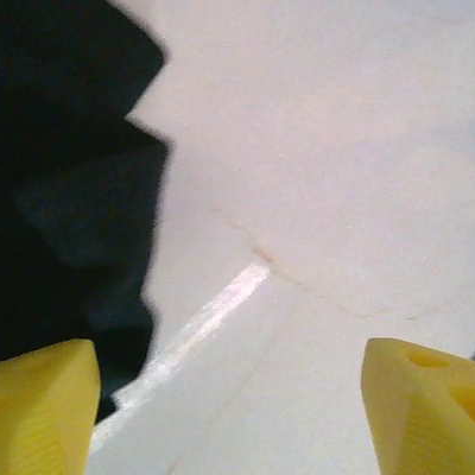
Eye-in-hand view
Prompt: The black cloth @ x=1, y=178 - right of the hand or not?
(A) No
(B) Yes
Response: A

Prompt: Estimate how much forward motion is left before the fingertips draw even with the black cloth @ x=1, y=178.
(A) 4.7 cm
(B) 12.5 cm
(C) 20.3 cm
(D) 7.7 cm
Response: A

